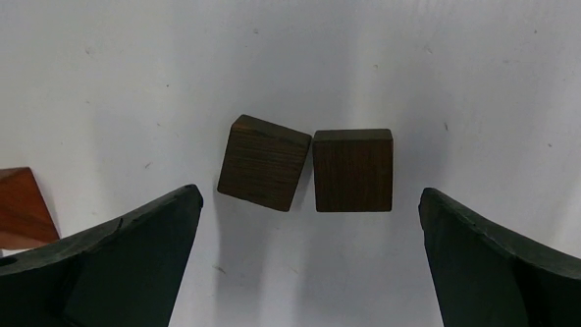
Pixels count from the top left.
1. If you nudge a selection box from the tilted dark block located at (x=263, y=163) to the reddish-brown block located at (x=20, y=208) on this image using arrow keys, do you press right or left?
Left.
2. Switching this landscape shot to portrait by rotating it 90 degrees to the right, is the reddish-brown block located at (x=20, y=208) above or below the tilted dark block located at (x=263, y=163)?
Above.
